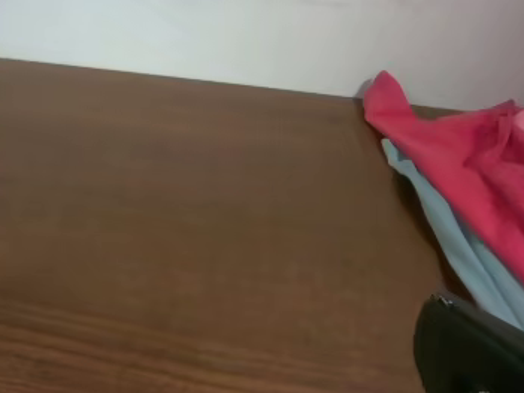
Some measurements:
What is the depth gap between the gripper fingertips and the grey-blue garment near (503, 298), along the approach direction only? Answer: The approach depth from the fingertips to the grey-blue garment is about 18cm.
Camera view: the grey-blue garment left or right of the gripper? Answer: To line up with the grey-blue garment, the gripper must shift right.
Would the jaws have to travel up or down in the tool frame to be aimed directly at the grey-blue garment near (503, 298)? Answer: In the gripper's own frame, pointing straight at the grey-blue garment near (503, 298) requires the gripper to move down.
